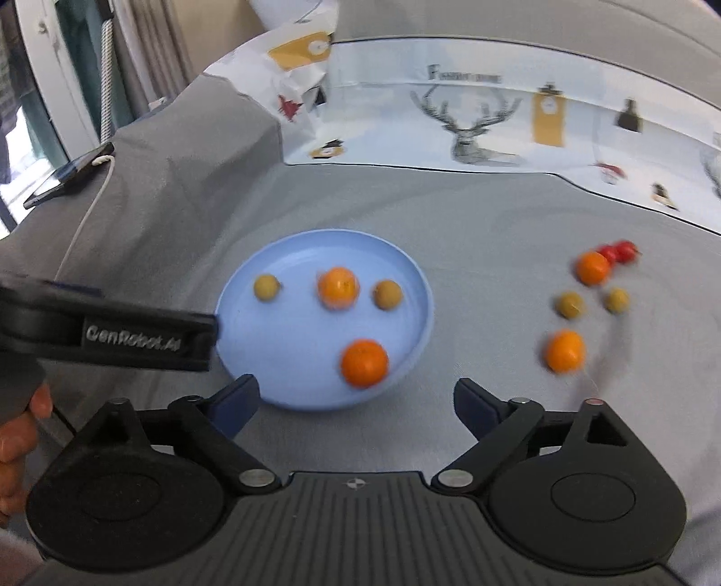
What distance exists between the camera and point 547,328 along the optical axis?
28.1cm

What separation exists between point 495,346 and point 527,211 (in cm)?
20.9

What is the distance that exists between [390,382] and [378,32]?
0.559 metres

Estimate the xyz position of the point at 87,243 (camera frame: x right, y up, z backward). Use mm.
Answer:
(-240, 51, -225)

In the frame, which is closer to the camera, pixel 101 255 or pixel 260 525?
pixel 260 525

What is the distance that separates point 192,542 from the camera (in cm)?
3.7

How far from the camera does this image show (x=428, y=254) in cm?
35.3

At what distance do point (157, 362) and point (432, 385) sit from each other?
0.679 ft

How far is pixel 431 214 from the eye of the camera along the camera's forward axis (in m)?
0.390

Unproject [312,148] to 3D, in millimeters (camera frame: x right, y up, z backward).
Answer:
(-79, 263, -541)

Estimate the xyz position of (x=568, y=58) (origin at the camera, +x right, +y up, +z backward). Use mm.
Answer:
(350, 406, -371)

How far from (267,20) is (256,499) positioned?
0.692 metres

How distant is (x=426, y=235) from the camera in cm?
37.0

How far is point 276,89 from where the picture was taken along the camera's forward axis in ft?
1.493

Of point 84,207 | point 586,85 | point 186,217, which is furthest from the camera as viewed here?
point 586,85

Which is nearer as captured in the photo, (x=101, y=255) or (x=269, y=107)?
(x=101, y=255)

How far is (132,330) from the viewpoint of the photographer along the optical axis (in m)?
0.105

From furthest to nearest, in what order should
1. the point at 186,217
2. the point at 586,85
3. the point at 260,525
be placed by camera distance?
the point at 586,85, the point at 186,217, the point at 260,525

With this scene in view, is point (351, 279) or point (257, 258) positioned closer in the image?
point (351, 279)

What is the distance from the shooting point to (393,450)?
229 mm

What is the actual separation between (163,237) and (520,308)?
0.368 m

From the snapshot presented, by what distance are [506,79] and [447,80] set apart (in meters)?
0.105

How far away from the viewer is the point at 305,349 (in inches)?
11.34
